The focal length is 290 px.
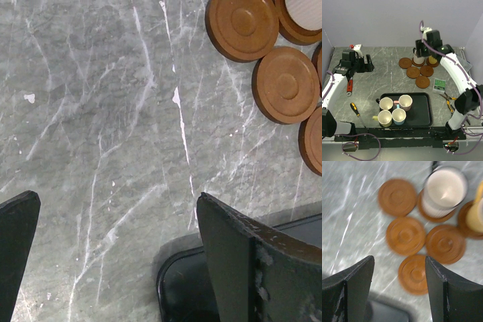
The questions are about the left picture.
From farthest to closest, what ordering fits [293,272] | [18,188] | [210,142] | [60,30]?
[210,142]
[60,30]
[18,188]
[293,272]

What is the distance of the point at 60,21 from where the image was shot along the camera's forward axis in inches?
12.81

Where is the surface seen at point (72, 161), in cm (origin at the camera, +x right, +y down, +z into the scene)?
(-10.2, 0.0, 32.5)

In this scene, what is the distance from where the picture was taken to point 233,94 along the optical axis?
0.408 meters

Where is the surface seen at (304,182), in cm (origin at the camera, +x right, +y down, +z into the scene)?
(20.9, 3.1, 44.8)

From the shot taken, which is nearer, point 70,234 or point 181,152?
point 70,234

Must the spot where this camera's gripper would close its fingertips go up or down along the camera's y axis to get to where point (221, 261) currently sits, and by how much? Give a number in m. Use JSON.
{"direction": "down", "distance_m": 0.021}

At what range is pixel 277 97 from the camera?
1.393 feet

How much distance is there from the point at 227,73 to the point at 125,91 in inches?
5.84

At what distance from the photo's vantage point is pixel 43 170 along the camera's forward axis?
0.312 metres

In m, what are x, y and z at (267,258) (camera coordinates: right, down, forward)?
(0.028, 0.026, 0.081)

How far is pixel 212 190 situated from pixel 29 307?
26.0 centimetres

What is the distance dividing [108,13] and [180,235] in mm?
290

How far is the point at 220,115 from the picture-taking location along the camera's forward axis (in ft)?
1.309

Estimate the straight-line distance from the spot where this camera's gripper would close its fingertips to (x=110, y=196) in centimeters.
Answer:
19.7

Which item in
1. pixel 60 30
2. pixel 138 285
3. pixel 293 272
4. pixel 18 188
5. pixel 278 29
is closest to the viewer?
pixel 293 272

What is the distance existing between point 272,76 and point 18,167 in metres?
0.357

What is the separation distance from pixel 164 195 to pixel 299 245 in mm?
282

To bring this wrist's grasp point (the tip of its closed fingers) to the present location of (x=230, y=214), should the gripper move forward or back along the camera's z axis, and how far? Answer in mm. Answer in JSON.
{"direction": "back", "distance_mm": 34}

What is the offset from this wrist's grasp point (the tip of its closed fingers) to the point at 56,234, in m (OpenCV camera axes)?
(-0.095, 0.065, 0.168)

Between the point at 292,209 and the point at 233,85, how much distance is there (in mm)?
197

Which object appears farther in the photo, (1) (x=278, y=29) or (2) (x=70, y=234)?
(1) (x=278, y=29)

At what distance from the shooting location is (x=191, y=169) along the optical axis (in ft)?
1.249

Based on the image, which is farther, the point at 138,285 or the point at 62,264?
the point at 138,285

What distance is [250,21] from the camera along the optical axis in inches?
16.26

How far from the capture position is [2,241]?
0.098m

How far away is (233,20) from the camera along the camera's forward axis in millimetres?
403
